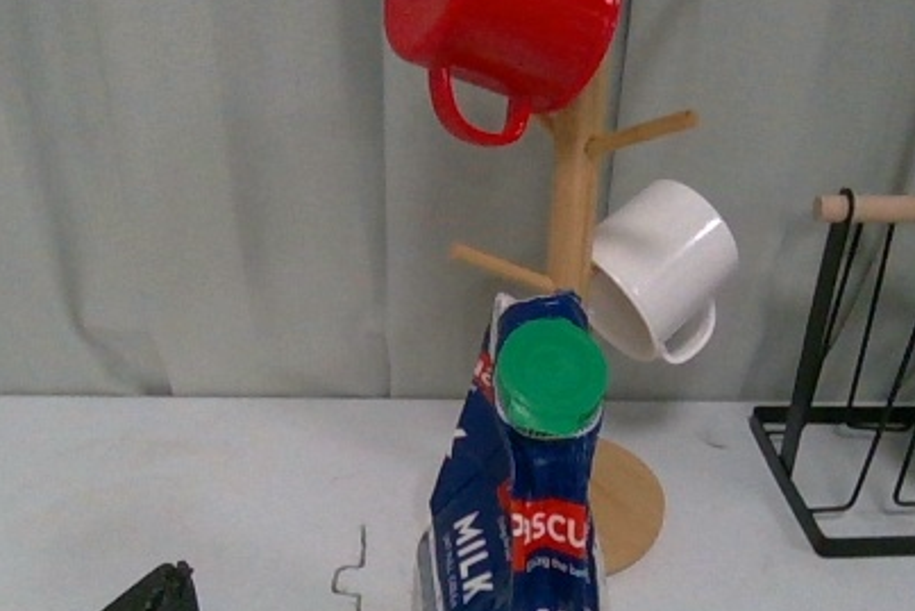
Operator: Would you say the milk near (514, 596) is less than 10 cm from the gripper's fingertips? (yes/no)
Robot: No
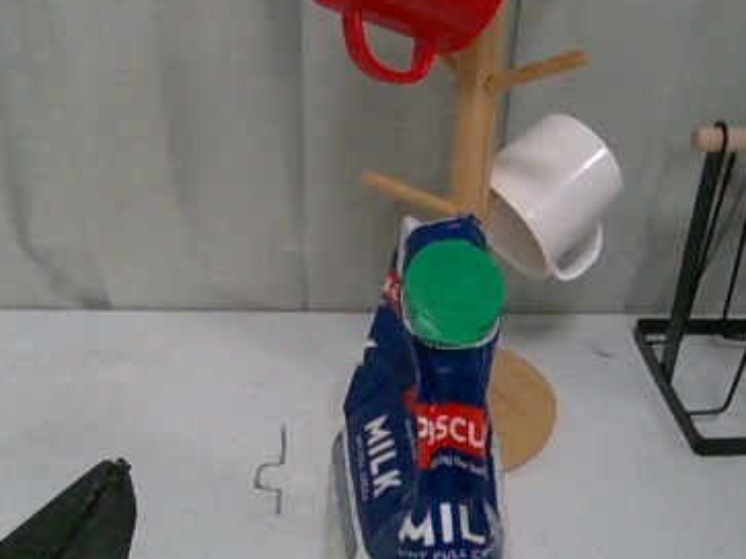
Operator: Would you say the milk near (418, 510) is less than 12 cm from the gripper's fingertips? (yes/no)
Robot: No
